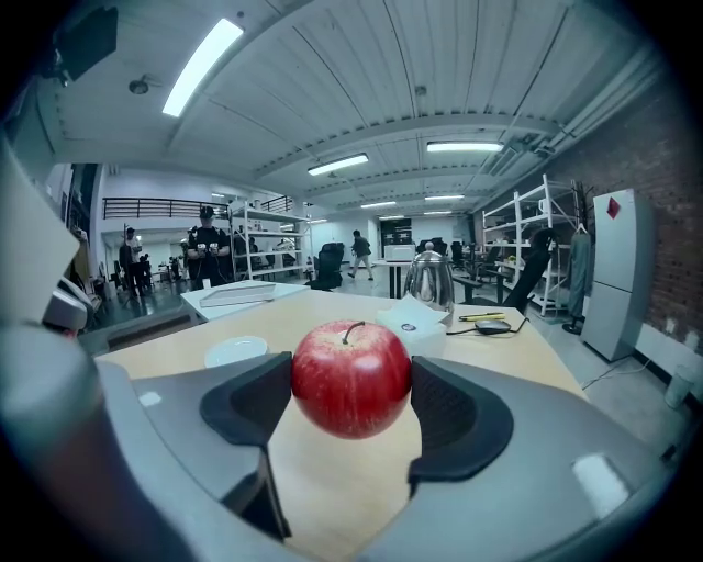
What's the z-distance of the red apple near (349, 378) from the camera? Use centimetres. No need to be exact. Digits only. 7
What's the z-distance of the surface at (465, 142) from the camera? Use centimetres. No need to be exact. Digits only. 171
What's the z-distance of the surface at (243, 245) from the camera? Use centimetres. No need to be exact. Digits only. 290
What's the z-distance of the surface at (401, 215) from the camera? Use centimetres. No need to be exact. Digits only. 511
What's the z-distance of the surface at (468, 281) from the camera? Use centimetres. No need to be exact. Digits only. 102
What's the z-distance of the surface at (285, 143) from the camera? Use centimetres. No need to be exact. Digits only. 224
